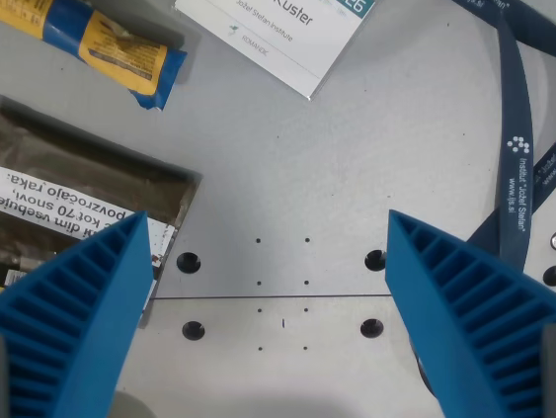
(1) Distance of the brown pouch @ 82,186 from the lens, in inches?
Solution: 16.0 inches.
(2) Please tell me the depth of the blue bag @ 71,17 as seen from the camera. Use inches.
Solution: 13.4 inches.
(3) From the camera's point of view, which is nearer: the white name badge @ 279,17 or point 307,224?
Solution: The white name badge @ 279,17.
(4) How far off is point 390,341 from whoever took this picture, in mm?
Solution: 470 millimetres.
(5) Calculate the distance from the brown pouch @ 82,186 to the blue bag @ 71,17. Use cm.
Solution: 11.5 centimetres.
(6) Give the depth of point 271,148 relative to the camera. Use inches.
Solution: 16.0 inches.
